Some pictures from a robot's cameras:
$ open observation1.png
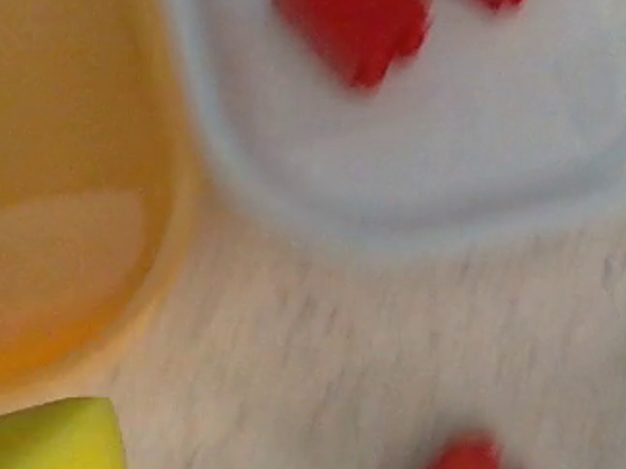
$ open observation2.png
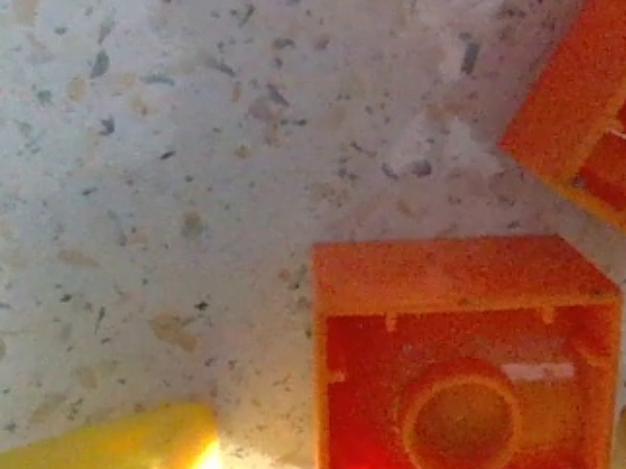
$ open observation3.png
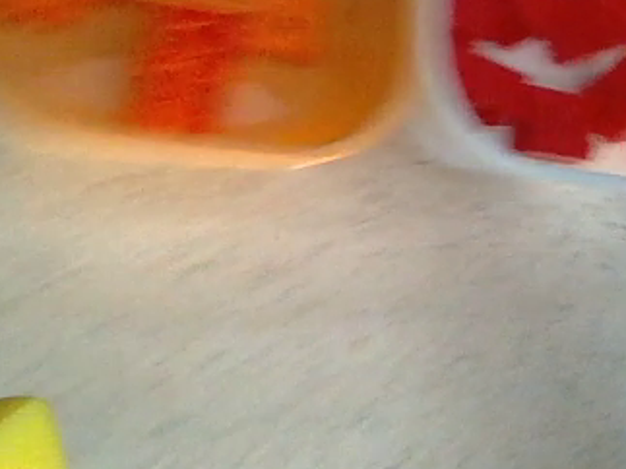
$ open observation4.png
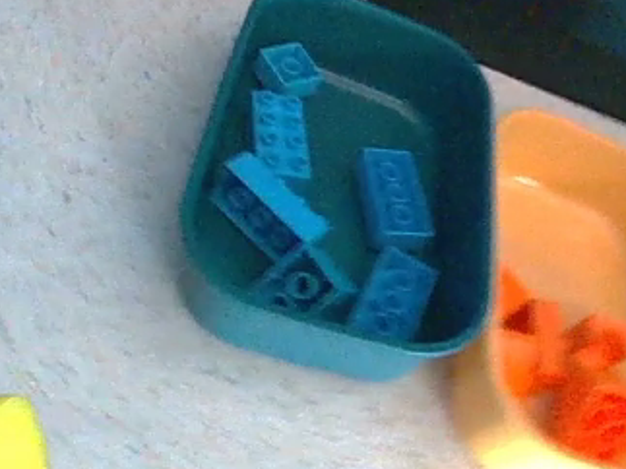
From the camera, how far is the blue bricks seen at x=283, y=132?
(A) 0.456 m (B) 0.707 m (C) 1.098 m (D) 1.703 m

(A) 0.456 m

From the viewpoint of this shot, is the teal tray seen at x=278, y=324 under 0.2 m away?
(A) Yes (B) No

(B) No

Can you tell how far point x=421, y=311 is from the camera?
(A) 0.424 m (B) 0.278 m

(A) 0.424 m

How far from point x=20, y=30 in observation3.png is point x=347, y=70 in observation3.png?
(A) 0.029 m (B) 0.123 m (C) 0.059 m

(B) 0.123 m

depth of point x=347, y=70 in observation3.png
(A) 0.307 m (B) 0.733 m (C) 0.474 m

(A) 0.307 m

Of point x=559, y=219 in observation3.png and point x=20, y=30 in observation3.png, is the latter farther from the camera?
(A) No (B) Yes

(A) No

